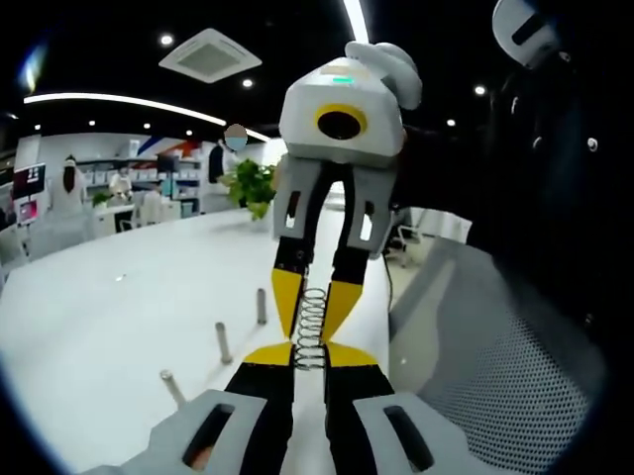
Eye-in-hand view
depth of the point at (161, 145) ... 319.0 cm
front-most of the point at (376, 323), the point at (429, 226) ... the point at (376, 323)
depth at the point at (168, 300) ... 31.2 cm
